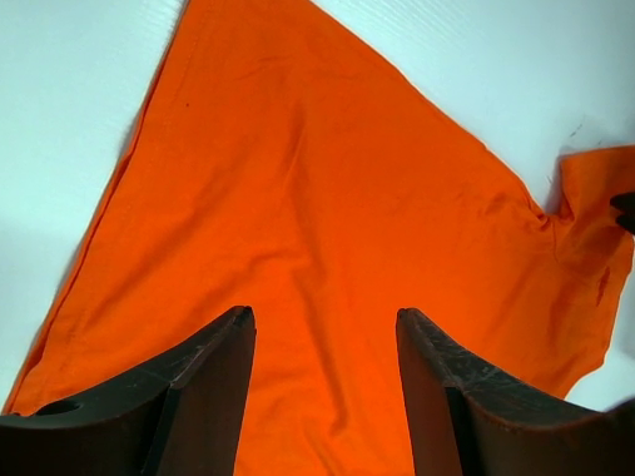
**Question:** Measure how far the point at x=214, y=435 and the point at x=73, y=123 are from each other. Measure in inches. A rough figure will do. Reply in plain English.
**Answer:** That's roughly 10 inches.

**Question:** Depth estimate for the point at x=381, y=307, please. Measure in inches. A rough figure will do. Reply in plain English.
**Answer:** Its depth is about 17 inches.

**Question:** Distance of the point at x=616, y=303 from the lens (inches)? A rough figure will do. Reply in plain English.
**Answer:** Somewhere near 23 inches.

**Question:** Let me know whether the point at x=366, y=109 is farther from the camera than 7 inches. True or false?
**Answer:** True.

